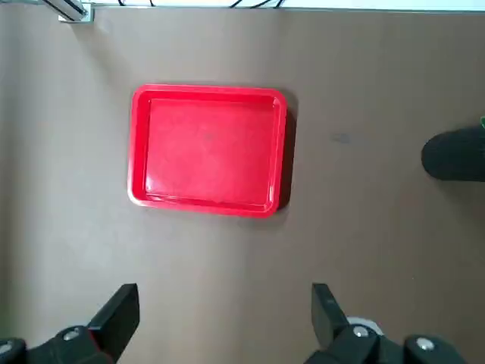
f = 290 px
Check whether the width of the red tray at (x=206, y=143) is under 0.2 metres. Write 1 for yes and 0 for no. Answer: 0
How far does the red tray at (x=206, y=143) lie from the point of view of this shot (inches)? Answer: 25.4 inches.
